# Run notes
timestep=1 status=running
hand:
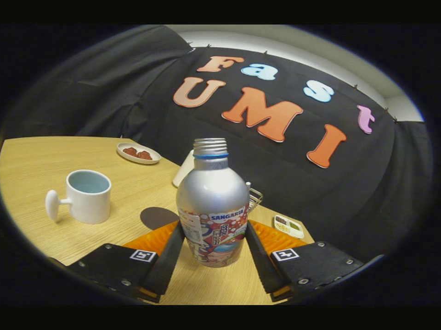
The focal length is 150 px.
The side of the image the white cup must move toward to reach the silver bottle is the right.
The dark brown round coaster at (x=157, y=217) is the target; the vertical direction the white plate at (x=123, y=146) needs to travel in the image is down.
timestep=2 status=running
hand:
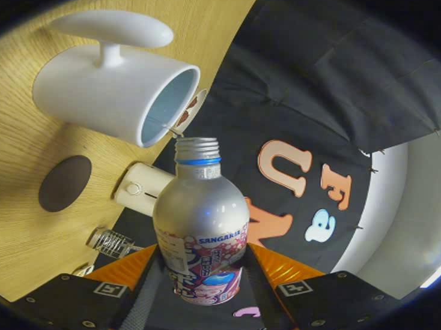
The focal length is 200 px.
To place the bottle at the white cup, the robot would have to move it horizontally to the left in the image.
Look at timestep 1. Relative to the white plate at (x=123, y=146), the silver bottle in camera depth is closer.
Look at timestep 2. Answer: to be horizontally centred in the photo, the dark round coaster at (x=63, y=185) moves right.
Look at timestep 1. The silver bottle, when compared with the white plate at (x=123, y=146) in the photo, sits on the right.
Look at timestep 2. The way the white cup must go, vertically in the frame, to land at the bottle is down.
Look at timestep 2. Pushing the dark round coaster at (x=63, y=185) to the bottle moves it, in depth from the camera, closer
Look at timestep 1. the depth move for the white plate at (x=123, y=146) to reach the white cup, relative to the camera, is closer
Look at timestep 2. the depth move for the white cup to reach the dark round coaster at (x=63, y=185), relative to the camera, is farther
